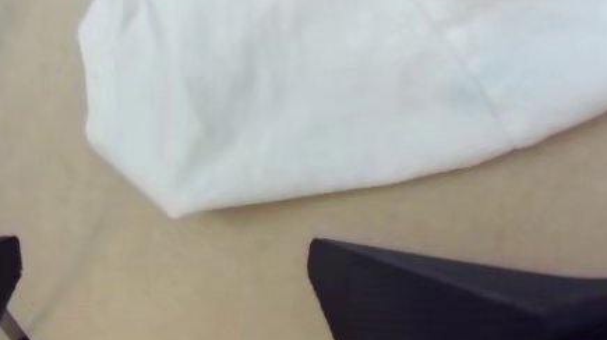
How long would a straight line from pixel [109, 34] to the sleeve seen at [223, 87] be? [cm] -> It's about 5.8 centimetres.
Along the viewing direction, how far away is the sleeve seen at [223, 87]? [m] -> The sleeve seen at [223, 87] sits about 0.164 metres away.
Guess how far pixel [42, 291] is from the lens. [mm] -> 233 millimetres or so.
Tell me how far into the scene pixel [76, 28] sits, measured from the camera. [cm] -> That's 20.1 centimetres.
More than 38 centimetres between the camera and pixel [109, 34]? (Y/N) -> N
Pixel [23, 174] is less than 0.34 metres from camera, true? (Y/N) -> Y
